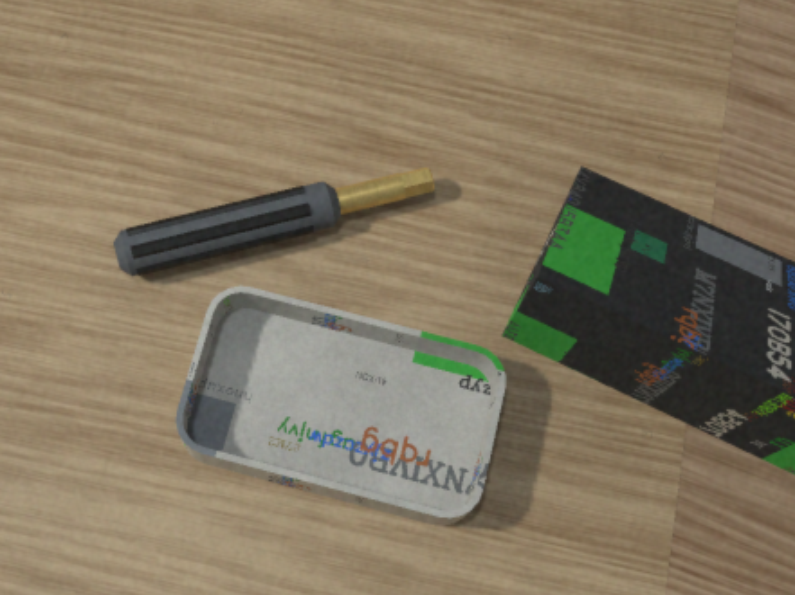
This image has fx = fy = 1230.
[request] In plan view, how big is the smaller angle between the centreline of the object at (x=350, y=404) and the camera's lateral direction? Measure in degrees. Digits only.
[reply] 13
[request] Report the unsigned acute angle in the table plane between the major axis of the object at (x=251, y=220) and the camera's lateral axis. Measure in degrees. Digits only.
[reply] 16
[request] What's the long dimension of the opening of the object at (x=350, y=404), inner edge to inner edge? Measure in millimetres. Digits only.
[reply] 89
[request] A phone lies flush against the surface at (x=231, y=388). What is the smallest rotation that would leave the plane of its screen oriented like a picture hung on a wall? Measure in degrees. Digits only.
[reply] 90
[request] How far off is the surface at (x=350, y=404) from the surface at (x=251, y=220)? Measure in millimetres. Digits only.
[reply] 65
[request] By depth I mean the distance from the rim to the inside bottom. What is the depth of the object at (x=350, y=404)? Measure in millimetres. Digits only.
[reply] 16
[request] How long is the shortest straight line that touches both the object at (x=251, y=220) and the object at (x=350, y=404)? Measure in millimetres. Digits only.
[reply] 14
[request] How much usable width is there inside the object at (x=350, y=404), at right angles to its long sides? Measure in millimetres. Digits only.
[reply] 49
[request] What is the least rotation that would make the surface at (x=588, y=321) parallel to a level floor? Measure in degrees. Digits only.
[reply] 90
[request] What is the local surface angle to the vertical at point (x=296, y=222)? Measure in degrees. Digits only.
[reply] 39
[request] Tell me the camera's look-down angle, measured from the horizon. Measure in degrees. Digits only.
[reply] 72
